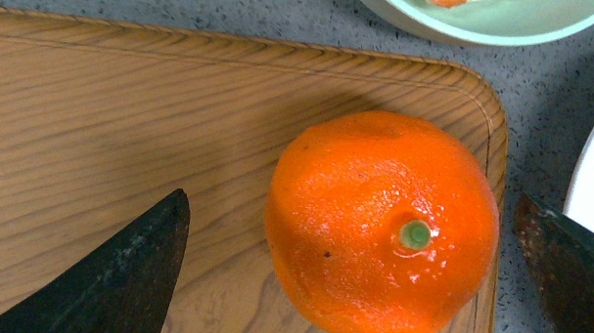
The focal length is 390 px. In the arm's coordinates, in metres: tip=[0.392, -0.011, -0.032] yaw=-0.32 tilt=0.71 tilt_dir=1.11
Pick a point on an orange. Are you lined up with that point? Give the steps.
Orange: pixel (382, 209)
Where the gripper would land if lowered straight down: (352, 205)
Gap right in the image: about 0.007 m
Gap up in the image: about -0.001 m
Image right, in the arm's axes = (cos(yaw), sin(yaw)) = (cos(-0.32), sin(-0.32)) = (0.949, -0.315)
Image up, in the arm's axes = (-sin(yaw), cos(yaw)) = (0.315, 0.949)
Move = gap right * image right + gap up * image up = 0.007 * (0.949, -0.315) + (-0.001) * (0.315, 0.949) = (0.006, -0.003) m
Goal = tip + move = (0.392, -0.011) + (0.006, -0.003) = (0.398, -0.014) m
Distance to move = sqrt(0.006^2 + (-0.003)^2) = 0.007 m
Lined up (within 0.02 m)? 0.007 < 0.02, so yes
